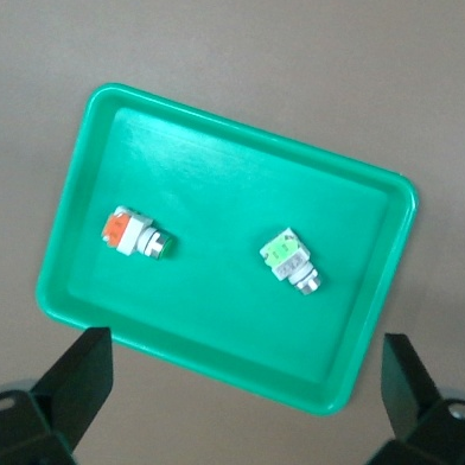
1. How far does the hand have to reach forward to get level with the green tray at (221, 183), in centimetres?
Looks like 31.1cm.
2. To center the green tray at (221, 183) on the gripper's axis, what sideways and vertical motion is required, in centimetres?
Move 4.7cm left and 3.7cm up.
